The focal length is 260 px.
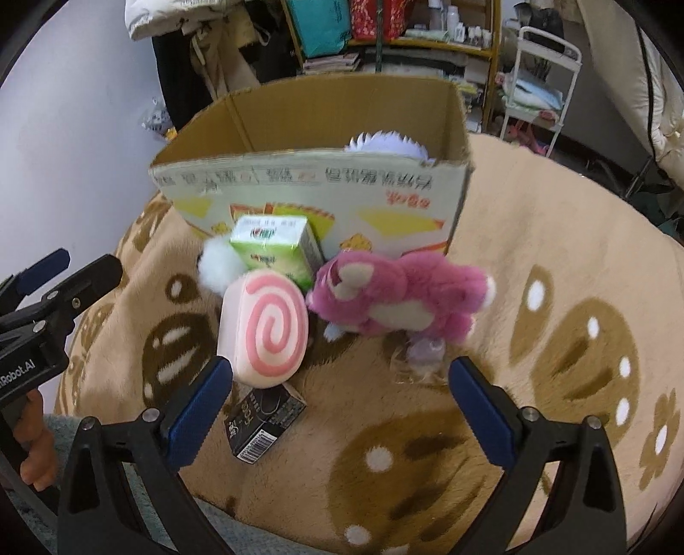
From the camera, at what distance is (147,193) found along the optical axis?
91.4cm

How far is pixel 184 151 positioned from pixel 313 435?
0.908 ft

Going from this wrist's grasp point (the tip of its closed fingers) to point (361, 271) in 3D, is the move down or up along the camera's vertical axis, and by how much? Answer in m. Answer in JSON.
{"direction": "up", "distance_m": 0.043}

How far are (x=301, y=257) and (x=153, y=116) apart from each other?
1.102 metres

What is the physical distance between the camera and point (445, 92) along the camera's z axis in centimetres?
17.5

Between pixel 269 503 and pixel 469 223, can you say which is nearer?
pixel 269 503

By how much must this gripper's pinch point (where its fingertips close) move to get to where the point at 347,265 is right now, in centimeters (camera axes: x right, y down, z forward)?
(0.3, -4.6, 1.5)

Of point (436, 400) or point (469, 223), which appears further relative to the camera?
point (469, 223)

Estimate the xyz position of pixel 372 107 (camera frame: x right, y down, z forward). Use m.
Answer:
(0.031, -0.170, 0.213)

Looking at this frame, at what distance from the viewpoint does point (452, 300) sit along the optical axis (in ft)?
0.458

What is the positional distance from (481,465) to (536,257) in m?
0.189

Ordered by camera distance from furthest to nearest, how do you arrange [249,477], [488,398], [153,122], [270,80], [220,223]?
1. [270,80]
2. [153,122]
3. [220,223]
4. [249,477]
5. [488,398]

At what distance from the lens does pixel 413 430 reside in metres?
0.164

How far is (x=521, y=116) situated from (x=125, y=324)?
100.4cm

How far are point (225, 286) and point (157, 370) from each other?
0.419ft

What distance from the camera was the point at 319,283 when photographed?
0.176 meters

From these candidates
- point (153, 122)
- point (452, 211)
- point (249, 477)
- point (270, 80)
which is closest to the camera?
point (452, 211)

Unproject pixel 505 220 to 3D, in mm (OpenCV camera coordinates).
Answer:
(166, -63, 222)

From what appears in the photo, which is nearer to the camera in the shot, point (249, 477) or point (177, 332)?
point (249, 477)

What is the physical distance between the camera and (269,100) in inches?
8.97

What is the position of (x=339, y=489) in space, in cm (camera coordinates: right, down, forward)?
(-0.1, 15.4, 15.2)

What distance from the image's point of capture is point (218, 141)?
24.0 centimetres

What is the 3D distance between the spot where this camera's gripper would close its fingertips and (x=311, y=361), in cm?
7.6

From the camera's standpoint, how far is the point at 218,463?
0.169 m

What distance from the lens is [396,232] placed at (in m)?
0.165

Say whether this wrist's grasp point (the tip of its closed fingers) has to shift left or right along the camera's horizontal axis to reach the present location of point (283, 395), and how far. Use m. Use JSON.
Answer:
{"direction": "left", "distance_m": 0.039}

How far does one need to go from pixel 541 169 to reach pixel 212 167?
373 millimetres
